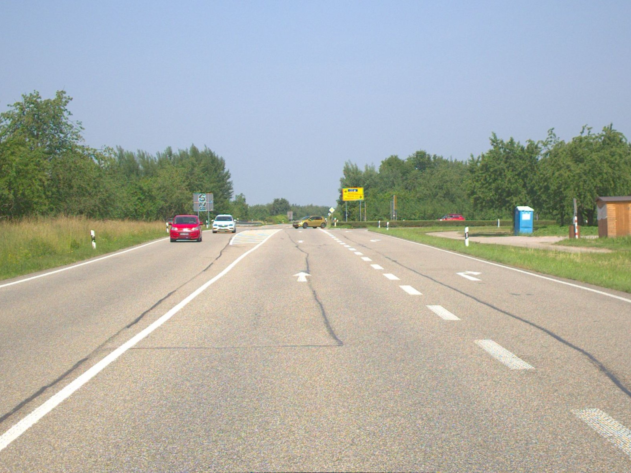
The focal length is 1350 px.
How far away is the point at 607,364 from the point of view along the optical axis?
13972 millimetres

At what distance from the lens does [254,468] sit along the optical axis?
27.2ft

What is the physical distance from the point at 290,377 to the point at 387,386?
1124mm

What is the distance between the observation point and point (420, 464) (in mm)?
8417

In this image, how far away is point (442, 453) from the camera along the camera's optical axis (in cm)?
884

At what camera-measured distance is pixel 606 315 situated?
2048cm

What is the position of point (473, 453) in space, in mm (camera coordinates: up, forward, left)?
(-1402, 8795, -1029)

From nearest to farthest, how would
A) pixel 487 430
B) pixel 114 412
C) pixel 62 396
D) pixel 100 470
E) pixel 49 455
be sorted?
pixel 100 470 → pixel 49 455 → pixel 487 430 → pixel 114 412 → pixel 62 396

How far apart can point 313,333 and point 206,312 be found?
459 cm

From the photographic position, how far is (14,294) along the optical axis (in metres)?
27.1

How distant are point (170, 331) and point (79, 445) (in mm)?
9295

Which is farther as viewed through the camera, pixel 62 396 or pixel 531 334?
pixel 531 334

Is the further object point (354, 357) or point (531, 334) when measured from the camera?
point (531, 334)

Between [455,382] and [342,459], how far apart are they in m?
4.19

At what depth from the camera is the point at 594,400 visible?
443 inches

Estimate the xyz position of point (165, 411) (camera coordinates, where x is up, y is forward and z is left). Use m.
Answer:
(-1.38, 10.68, 1.19)

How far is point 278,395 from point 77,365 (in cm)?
338

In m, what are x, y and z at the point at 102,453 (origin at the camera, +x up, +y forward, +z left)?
(-1.42, 8.90, 1.40)

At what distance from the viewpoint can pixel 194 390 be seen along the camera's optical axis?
1208 cm

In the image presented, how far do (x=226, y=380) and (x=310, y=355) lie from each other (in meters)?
2.30

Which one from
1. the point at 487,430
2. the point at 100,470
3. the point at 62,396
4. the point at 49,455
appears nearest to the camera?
the point at 100,470

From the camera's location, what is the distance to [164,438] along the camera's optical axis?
31.6ft

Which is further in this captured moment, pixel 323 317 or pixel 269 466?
pixel 323 317
